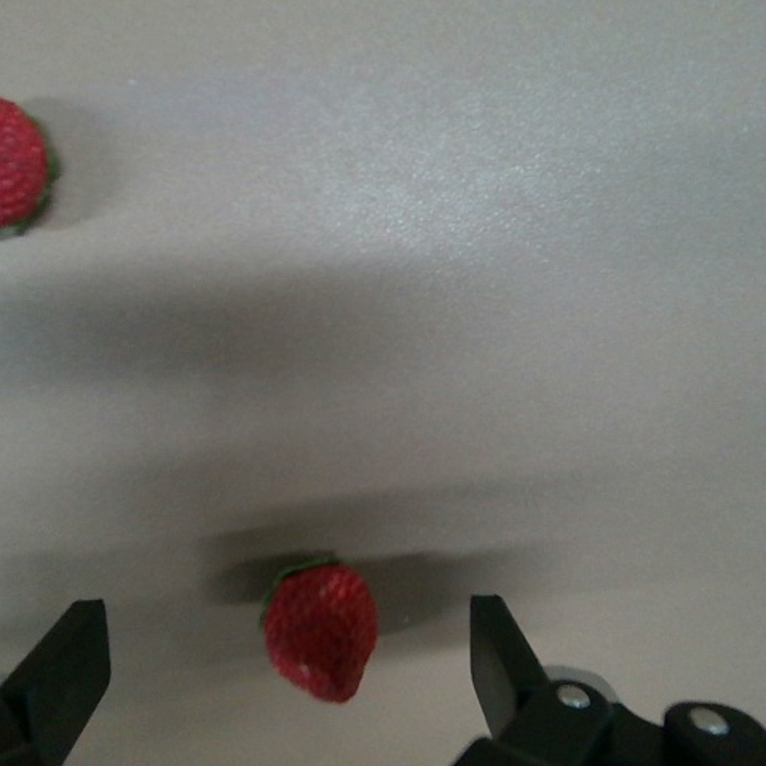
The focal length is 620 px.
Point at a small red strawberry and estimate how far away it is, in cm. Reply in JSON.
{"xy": [321, 610], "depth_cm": 15.8}
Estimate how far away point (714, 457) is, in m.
0.170
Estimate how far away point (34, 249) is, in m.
0.156
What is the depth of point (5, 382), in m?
0.163
